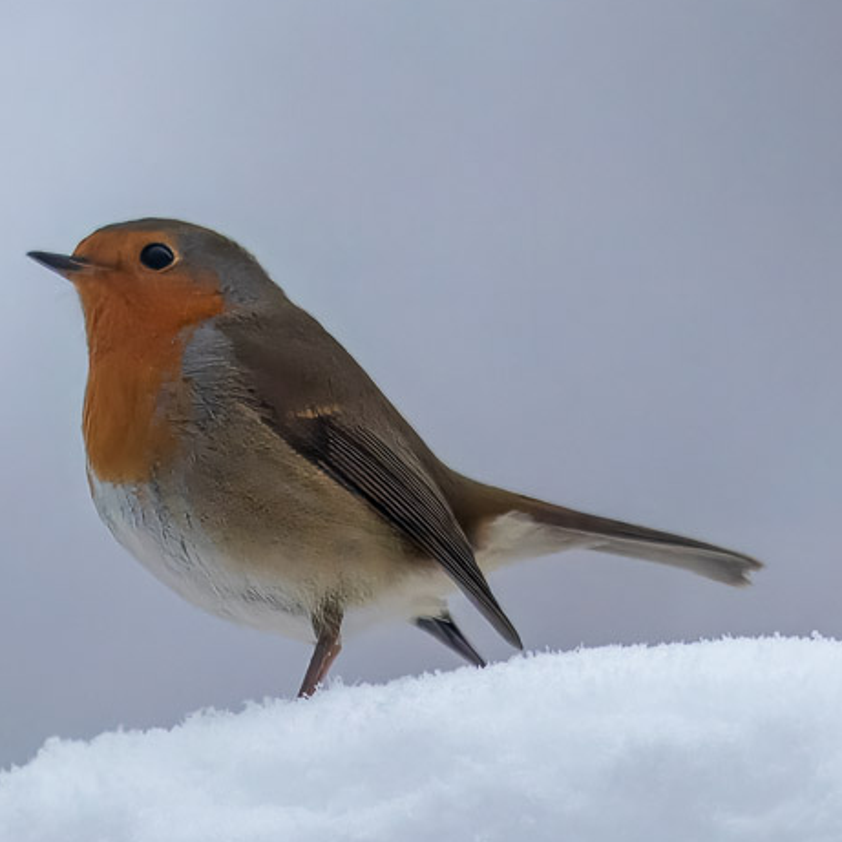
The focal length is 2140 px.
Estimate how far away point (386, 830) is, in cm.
26.9
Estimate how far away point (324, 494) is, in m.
0.355
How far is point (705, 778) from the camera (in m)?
0.263
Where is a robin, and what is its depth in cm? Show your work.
Location: (293, 461)
Endpoints: (30, 252), (747, 581)
Apparent span = √((747 - 30)² + (581 - 252)²) = 789 px
Real span ≈ 13.3 cm
Depth = focal length · real span / apparent span = 2140 · 13.3 / 789 = 36.1 cm
